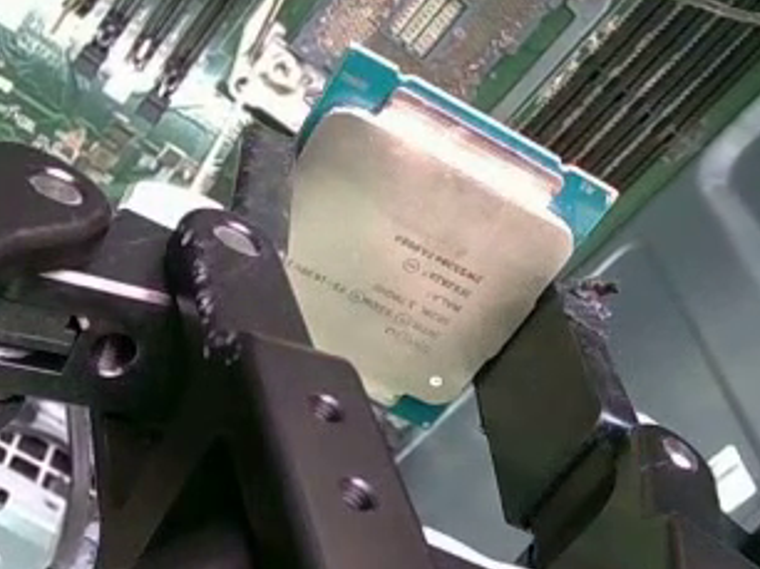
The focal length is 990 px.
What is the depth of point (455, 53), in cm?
27.5
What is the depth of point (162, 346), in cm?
10.6
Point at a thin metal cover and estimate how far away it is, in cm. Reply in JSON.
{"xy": [428, 252], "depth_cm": 14.5}
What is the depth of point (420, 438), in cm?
34.4
